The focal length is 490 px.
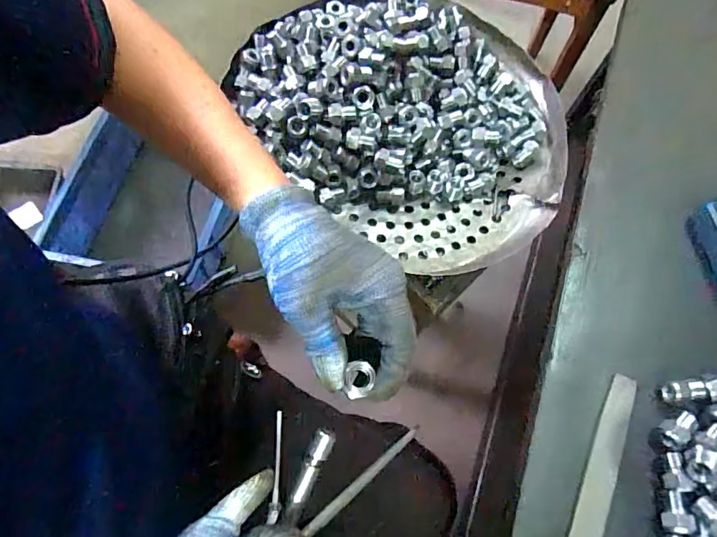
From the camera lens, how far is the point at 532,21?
126.4cm

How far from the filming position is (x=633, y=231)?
21.74 inches

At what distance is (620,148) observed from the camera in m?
0.946

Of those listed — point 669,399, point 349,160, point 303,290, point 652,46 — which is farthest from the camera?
point 652,46

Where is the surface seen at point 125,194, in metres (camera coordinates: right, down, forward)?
(-0.531, -0.169, 1.127)

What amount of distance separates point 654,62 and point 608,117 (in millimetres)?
116

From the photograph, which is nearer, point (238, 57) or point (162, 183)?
point (238, 57)

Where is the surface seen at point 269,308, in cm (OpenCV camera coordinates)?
(-19.3, 8.6, 107.1)

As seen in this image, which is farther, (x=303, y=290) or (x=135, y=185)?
(x=135, y=185)

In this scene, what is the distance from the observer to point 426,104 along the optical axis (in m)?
0.536

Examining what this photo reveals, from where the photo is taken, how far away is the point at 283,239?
0.272 meters

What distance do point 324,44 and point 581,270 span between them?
35.6 centimetres

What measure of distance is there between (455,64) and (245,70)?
0.774 ft

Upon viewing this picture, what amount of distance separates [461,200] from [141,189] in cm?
84.3

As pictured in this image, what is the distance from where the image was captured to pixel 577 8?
0.892 metres

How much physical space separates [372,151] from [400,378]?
30.2 centimetres

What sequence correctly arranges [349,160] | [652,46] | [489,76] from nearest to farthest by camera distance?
[349,160] < [489,76] < [652,46]

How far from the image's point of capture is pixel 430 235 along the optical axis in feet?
1.742

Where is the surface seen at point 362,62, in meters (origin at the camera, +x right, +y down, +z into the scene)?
(0.004, -0.217, 0.516)

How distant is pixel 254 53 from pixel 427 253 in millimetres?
296

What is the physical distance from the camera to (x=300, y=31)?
1.761 feet

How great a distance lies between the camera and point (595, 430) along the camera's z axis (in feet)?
1.334

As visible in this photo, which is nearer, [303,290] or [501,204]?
[303,290]
